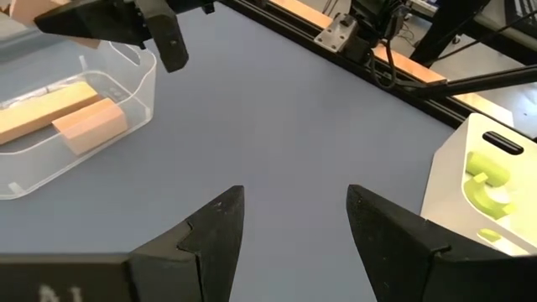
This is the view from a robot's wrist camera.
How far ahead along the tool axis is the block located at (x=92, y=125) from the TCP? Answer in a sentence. Only counting the approach direction, the block located at (x=92, y=125) is forward of the fingertip plane by 16.3 cm.
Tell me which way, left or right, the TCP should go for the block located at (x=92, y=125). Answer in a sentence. From the hand's current position, the block located at (x=92, y=125) is to the left.
